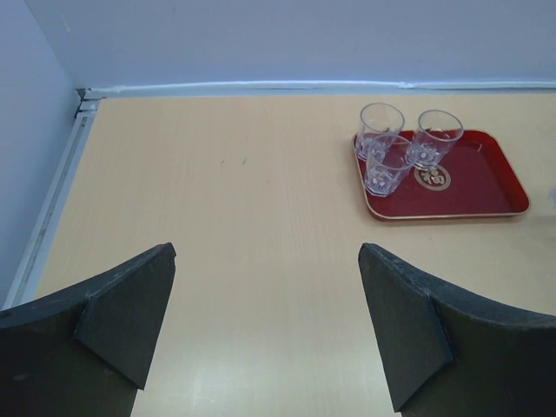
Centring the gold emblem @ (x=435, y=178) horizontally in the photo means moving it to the left.
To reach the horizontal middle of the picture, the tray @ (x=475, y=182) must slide left.
